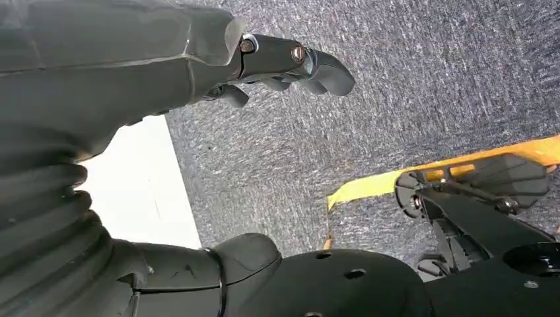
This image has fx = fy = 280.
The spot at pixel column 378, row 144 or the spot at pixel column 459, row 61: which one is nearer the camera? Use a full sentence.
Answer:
Looking at the spot at pixel column 378, row 144 and the spot at pixel column 459, row 61, what sits nearer the lens is the spot at pixel column 459, row 61.
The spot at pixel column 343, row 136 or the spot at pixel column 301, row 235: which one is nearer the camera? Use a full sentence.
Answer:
Looking at the spot at pixel column 343, row 136 and the spot at pixel column 301, row 235, what sits nearer the lens is the spot at pixel column 343, row 136.
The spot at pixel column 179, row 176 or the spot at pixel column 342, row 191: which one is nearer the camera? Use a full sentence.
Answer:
Looking at the spot at pixel column 179, row 176 and the spot at pixel column 342, row 191, what sits nearer the lens is the spot at pixel column 342, row 191.
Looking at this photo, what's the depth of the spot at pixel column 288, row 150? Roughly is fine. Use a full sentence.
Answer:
From the lens, the spot at pixel column 288, row 150 is about 74 cm away.
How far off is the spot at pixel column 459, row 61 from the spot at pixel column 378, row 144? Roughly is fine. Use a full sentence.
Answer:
The spot at pixel column 459, row 61 lies at a distance from the spot at pixel column 378, row 144 of about 20 cm.
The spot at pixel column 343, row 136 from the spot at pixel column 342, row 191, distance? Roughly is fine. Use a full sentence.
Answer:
The spot at pixel column 343, row 136 and the spot at pixel column 342, row 191 sit about 13 cm from each other.
